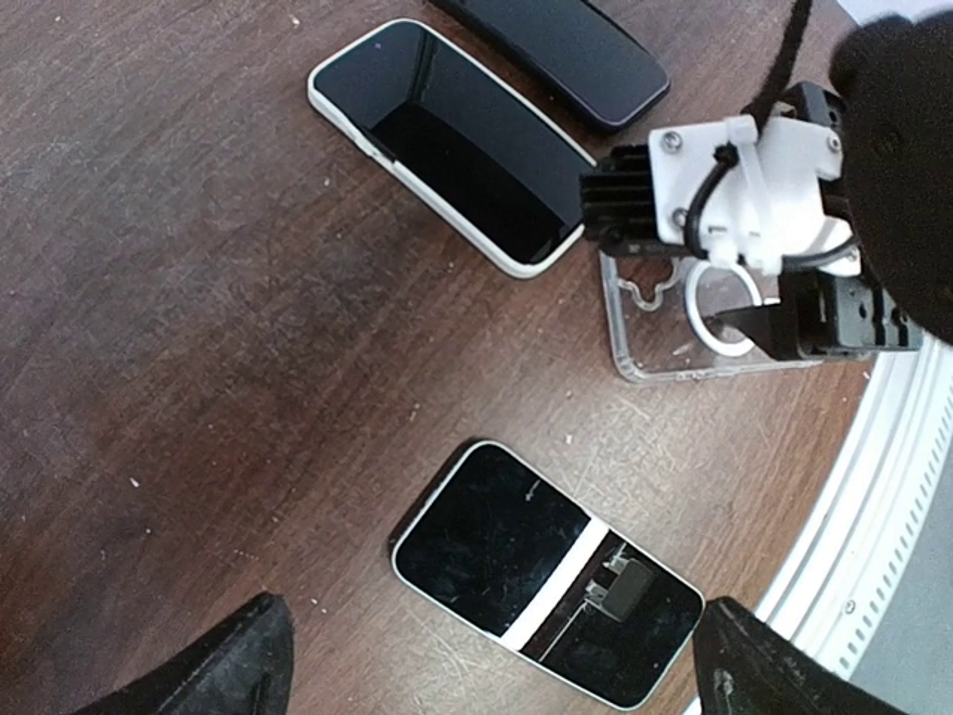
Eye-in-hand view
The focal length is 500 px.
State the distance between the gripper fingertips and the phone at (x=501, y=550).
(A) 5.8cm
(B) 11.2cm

B

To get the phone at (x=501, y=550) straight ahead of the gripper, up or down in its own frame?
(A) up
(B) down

B

